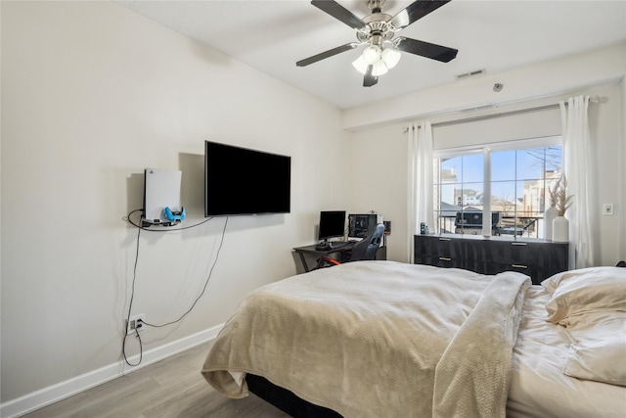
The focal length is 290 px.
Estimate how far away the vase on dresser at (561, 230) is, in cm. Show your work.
Edges: (560, 216), (560, 242)
Physical size: about 26.8 cm
Size in pixels = 242 - 216 = 26 px
Depth = focal length * physical size / size in pixels = 290 * 26.8 / 26 = 298.9 cm
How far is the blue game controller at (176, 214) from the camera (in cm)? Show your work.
Edges: (164, 213), (185, 213)
Physical size: about 17.5 cm
Size in pixels = 185 - 164 = 21 px
Depth = focal length * physical size / size in pixels = 290 * 17.5 / 21 = 241.7 cm
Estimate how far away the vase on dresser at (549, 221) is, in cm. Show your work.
Edges: (552, 206), (545, 239)
Physical size: about 36.2 cm
Size in pixels = sqrt((552 - 545)^2 + (239 - 206)^2) = 34 px
Depth = focal length * physical size / size in pixels = 290 * 36.2 / 34 = 308.8 cm
